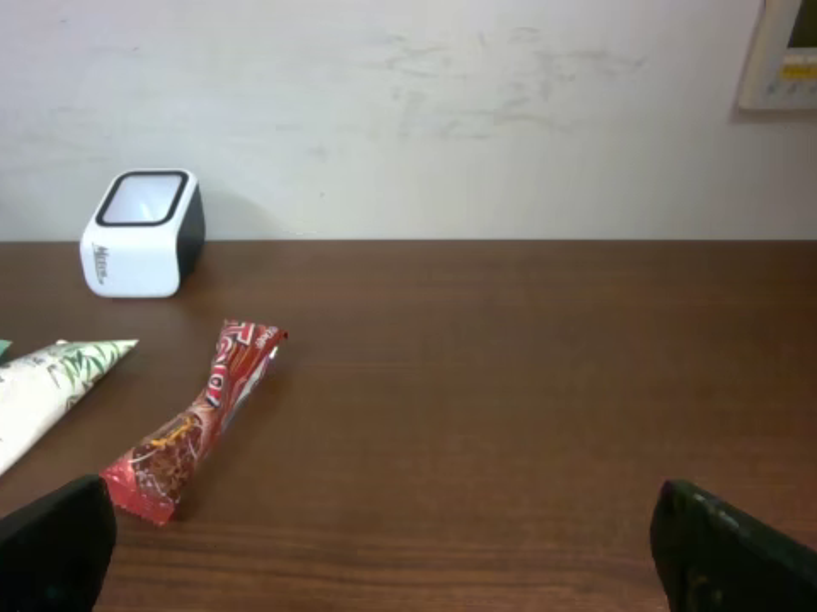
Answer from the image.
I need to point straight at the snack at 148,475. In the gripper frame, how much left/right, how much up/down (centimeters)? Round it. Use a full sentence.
Aligning the claw with the snack at 148,475 in the gripper's frame takes 13 cm left and 14 cm down.
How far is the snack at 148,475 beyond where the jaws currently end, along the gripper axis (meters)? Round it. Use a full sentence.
The fingertips would draw level with the snack at 148,475 after a forward move of 0.17 m.
